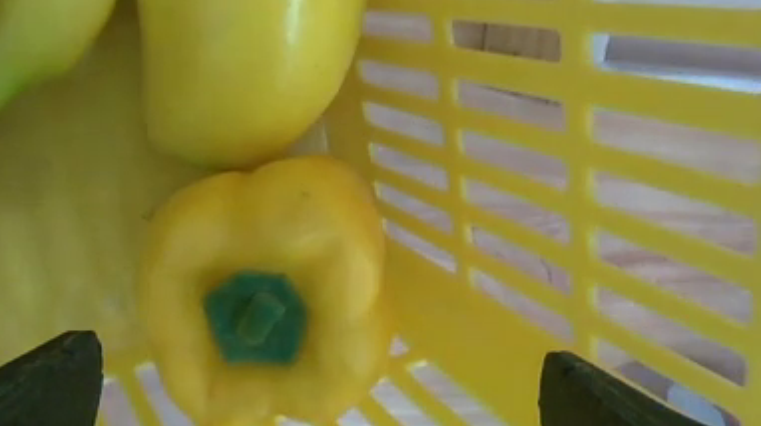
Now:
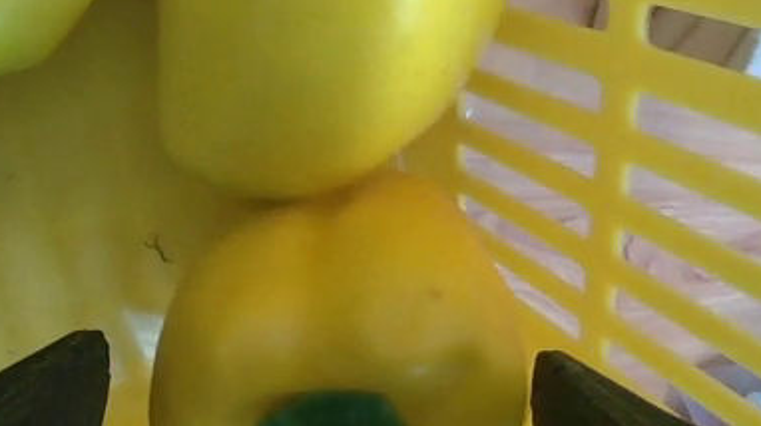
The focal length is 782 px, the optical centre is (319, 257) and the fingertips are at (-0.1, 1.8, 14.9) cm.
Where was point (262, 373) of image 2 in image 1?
[203, 262]
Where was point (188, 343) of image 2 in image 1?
[152, 243]
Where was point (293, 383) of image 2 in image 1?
[222, 264]
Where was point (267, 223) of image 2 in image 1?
[213, 177]
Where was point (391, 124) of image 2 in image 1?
[289, 107]
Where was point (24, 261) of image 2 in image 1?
[59, 225]
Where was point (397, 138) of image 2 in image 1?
[298, 120]
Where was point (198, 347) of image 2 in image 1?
[157, 242]
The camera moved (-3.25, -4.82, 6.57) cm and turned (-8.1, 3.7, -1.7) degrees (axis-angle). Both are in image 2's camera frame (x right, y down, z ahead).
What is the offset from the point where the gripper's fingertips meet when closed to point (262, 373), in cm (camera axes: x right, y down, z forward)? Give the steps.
In image 1: (203, 262)
Lens distortion: small
Without the rotation = (203, 262) rotated by (8.1, -3.7, 1.7) degrees = (151, 146)
Shift in y = 146 - 373 = -227 px
Pixels from centre = 146 - 257 = -111 px
Depth = (focal length · move down - pixels from centre · move ahead) / shift = (782 · (-4.82) - (-111) · 6.57) / (-227) = (-3769.24 - (-729.27)) / (-227) = -3039.97 / (-227) = 13.4 cm
Right of the camera = (x - centre x) · depth / focal length = (262 - 319) · 13.4 / 782 = -1.0 cm
Down from the camera = (y - centre y) · depth / focal length = (373 - 257) · 13.4 / 782 = 2.0 cm
From the fingertips = (right, down, depth) - fingertips = (-1.0, 2.0, 13.4) - (-0.1, 1.8, 14.9) = (-0.9, 0.2, -1.5) cm
Would closing now pinch that exact spot? maybe
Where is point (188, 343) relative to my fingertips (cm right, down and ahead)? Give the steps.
In image 1: (152, 243)
Lens distortion: small
Without the rotation = (152, 243) rotated by (8.1, -3.7, 1.7) degrees = (98, 124)
Shift in y = 124 - 343 = -219 px
Pixels from centre = 124 - 257 = -133 px
Depth = (focal length · move down - pixels from centre · move ahead) / shift = (782 · (-4.82) - (-133) · 6.57) / (-219) = (-3769.24 - (-873.81)) / (-219) = -2895.43 / (-219) = 13.2 cm
Right of the camera = (x - centre x) · depth / focal length = (188 - 319) · 13.2 / 782 = -2.2 cm
Down from the camera = (y - centre y) · depth / focal length = (343 - 257) · 13.2 / 782 = 1.5 cm
From the fingertips = (right, down, depth) - fingertips = (-2.2, 1.5, 13.2) - (-0.1, 1.8, 14.9) = (-2.1, -0.3, -1.7) cm
Would closing now pinch that exact spot? maybe
